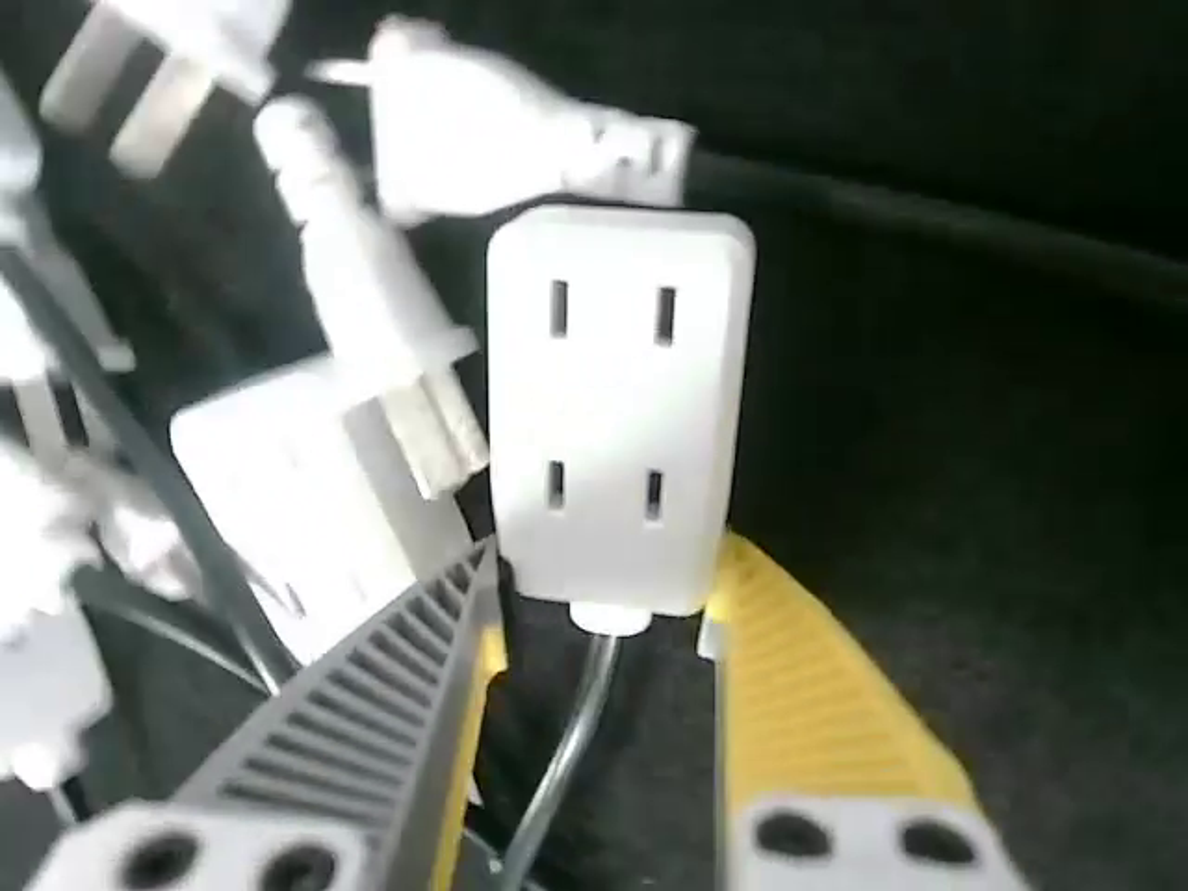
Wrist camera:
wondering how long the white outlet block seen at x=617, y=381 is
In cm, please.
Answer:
~5.9 centimeters.
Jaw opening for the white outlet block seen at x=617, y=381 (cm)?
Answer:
~3.2 centimeters.
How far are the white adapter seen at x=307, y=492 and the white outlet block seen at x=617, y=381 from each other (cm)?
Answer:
~6.0 centimeters.
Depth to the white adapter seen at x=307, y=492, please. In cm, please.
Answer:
~13.6 centimeters.
